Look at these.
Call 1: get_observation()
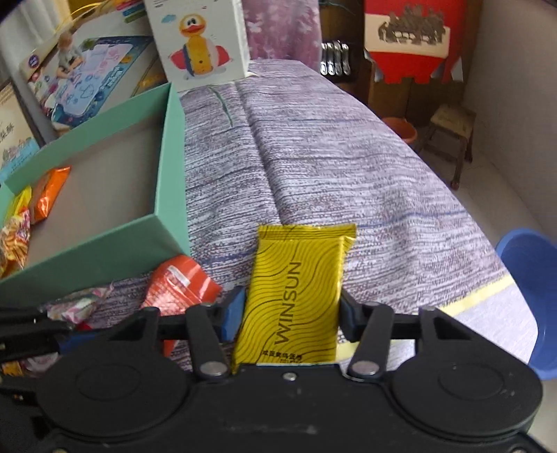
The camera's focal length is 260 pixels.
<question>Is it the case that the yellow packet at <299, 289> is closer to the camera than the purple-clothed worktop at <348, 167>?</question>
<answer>yes</answer>
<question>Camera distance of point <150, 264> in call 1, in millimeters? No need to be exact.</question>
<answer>178 mm</answer>
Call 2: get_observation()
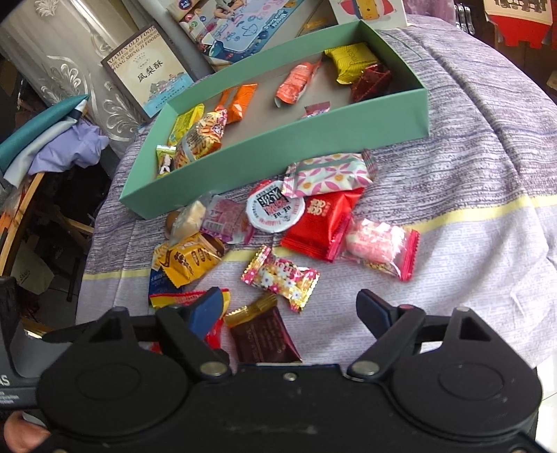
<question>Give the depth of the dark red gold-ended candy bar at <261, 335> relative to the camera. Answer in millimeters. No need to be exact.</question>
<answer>184 mm</answer>
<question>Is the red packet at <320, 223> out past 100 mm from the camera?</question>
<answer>yes</answer>
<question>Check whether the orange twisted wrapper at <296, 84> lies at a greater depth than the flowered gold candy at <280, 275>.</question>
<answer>yes</answer>
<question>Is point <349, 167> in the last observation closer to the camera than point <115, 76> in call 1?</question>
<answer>yes</answer>
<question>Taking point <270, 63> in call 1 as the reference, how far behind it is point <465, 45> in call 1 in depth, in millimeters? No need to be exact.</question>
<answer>208 mm</answer>
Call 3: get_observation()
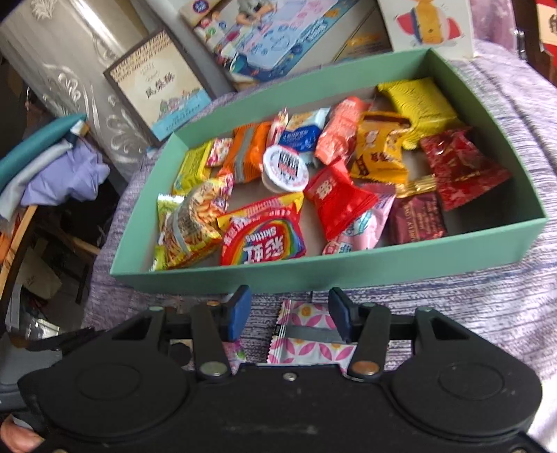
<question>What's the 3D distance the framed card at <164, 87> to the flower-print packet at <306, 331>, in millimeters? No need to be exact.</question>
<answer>518 mm</answer>
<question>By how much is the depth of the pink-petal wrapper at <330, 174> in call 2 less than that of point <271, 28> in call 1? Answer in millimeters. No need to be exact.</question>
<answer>218 mm</answer>
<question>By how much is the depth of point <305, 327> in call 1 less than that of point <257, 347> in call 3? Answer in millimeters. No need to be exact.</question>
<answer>71 mm</answer>
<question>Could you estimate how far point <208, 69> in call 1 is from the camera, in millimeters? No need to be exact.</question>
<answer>355 mm</answer>
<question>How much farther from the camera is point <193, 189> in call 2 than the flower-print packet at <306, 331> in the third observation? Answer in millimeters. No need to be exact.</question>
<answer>116 mm</answer>
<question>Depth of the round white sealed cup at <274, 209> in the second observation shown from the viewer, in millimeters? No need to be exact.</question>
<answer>215 mm</answer>
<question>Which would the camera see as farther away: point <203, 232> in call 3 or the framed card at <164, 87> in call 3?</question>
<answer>the framed card at <164, 87> in call 3</answer>
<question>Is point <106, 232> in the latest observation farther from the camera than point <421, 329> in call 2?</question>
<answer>yes</answer>
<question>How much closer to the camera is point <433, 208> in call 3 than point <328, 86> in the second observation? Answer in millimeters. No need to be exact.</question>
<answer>138 mm</answer>
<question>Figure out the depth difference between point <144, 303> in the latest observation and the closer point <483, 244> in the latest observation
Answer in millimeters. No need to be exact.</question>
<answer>158 mm</answer>
